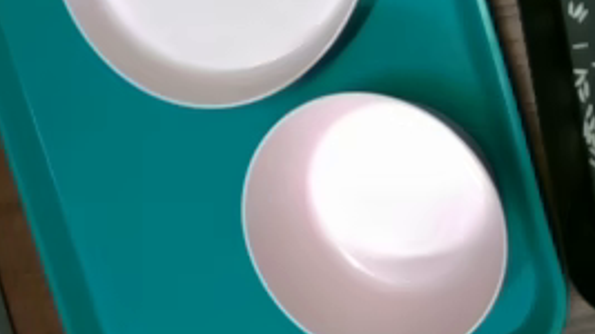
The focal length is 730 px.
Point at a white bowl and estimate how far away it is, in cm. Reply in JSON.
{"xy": [373, 217], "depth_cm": 35.6}
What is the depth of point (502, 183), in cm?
32.7
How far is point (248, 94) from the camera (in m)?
0.357
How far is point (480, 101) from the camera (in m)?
0.325
